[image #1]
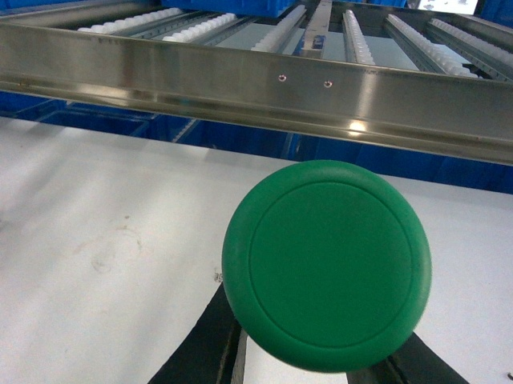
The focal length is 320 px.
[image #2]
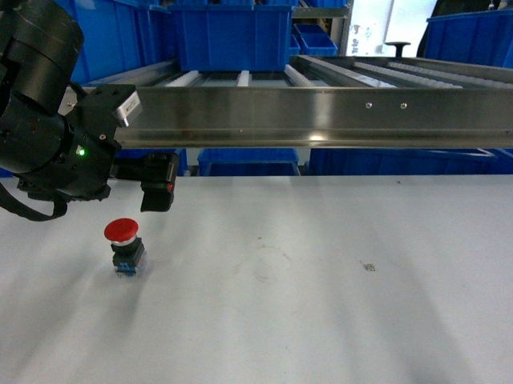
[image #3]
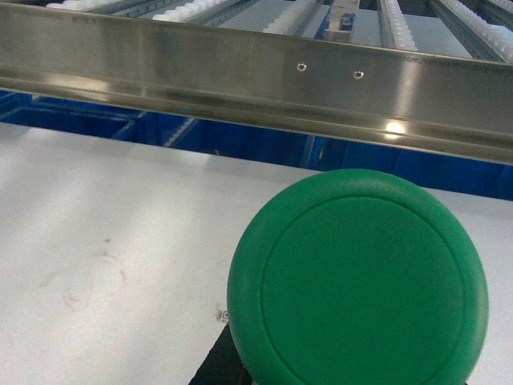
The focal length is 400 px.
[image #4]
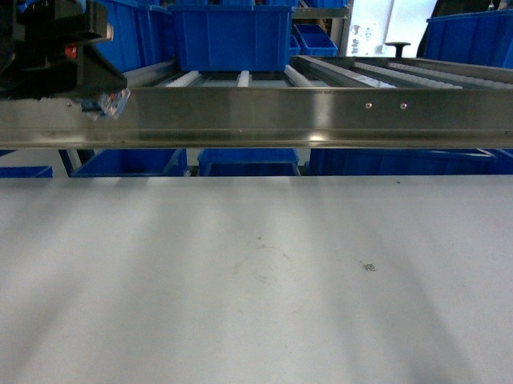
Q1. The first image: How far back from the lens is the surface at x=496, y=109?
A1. 14.5 inches.

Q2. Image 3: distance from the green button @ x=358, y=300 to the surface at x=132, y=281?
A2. 14.3 inches.

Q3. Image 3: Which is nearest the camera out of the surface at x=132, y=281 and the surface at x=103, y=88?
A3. The surface at x=132, y=281.

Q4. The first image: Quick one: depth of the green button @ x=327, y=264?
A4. 2.4 inches.

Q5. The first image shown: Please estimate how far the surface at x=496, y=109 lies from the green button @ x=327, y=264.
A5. 16.5 inches.

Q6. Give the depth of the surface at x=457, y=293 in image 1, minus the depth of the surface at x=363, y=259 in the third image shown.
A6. 12.1 inches.

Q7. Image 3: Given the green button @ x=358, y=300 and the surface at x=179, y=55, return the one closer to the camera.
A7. The green button @ x=358, y=300.

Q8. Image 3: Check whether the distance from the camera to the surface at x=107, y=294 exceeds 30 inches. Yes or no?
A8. No.

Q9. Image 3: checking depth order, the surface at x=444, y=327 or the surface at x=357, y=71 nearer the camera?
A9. The surface at x=444, y=327.

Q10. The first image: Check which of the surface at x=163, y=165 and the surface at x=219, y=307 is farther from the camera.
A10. The surface at x=163, y=165.

